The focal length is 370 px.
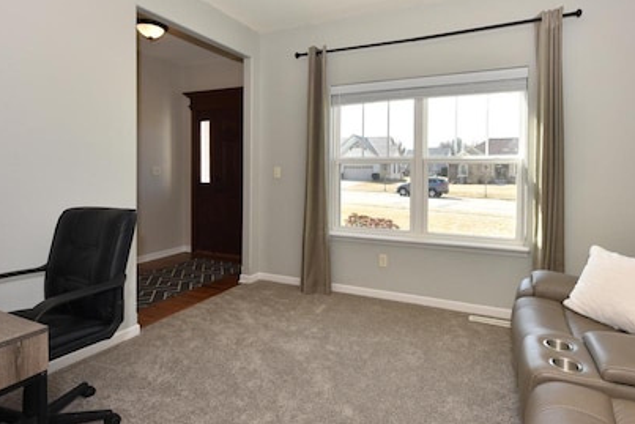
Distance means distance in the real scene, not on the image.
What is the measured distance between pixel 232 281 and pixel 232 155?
68.8 inches

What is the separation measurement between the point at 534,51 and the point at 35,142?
3.52 metres

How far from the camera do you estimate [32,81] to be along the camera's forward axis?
2245 mm

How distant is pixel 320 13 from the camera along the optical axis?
3433 mm

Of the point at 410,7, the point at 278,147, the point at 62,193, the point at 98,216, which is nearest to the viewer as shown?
the point at 98,216

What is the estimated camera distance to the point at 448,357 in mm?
2517

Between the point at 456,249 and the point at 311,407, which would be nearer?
the point at 311,407

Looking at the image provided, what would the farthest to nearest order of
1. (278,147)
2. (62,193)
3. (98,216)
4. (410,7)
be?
1. (278,147)
2. (410,7)
3. (62,193)
4. (98,216)

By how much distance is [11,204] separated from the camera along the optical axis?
2.25m

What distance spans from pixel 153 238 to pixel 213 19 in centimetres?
310

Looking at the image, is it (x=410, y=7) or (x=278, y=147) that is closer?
(x=410, y=7)

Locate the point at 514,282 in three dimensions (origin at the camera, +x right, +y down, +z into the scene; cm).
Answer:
(165, 57, 305)

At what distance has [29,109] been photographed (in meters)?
2.25

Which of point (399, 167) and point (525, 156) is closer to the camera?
point (525, 156)

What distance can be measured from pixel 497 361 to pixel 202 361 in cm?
188

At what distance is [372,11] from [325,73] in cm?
73

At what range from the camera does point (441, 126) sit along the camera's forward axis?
325 centimetres

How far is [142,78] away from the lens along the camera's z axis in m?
4.86

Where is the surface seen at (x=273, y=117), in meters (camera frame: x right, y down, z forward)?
(-0.45, -1.05, 3.99)

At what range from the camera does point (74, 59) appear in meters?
2.42

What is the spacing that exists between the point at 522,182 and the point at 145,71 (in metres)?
4.70

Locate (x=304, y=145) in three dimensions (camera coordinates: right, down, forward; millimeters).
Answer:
(-109, -715, 3833)

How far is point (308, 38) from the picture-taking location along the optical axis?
12.2 feet
